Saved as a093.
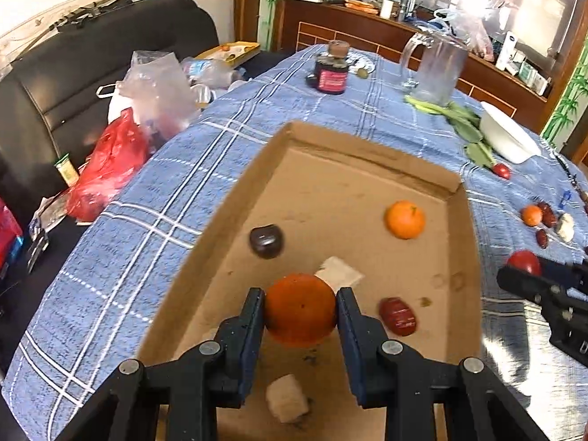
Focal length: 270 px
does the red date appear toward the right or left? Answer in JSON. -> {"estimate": "right"}
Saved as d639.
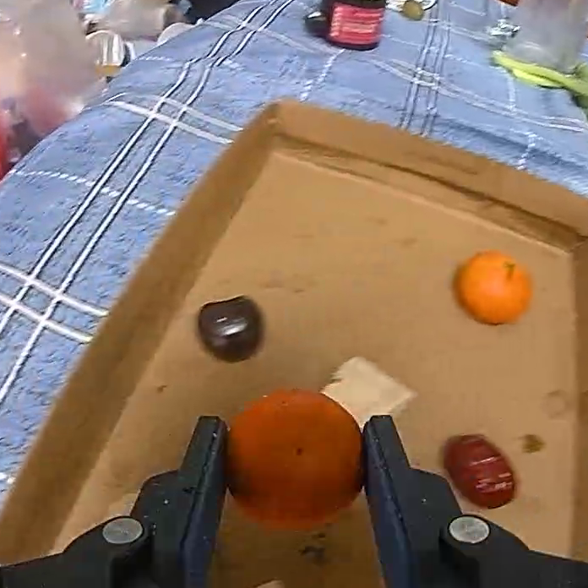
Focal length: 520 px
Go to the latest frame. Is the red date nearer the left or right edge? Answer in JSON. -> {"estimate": "right"}
